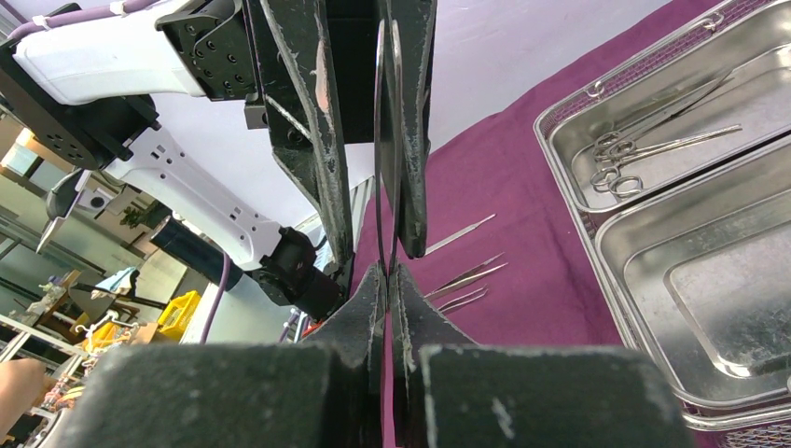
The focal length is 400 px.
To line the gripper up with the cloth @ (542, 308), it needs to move 140 mm to the right.
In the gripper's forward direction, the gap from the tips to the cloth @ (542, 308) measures 95 mm.
